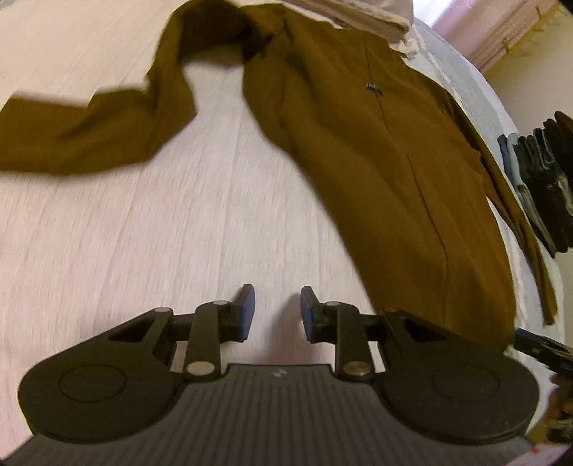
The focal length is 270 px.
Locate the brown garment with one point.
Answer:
(387, 151)

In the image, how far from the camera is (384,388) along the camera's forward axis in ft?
0.169

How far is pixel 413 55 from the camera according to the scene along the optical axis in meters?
0.434

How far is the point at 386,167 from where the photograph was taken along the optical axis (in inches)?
9.97

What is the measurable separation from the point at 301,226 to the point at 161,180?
0.388ft

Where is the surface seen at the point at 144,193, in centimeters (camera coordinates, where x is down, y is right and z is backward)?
(-2.6, -10.5, -17.8)

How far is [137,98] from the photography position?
186mm

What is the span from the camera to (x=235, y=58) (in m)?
0.266

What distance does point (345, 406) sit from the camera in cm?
4.7

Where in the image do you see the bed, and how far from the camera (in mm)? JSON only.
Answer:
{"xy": [179, 222], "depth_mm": 178}

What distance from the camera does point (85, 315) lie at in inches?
5.05

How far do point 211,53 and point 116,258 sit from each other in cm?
25.0

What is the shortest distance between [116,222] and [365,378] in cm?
18.0

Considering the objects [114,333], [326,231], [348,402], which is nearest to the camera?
[348,402]

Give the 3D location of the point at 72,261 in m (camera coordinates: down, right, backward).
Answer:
(0.023, -0.146, -0.138)

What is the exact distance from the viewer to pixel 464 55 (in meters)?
1.122

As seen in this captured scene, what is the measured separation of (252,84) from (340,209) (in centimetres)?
16.3

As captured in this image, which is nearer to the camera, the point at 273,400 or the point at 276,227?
the point at 273,400

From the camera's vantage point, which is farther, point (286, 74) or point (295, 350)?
point (286, 74)
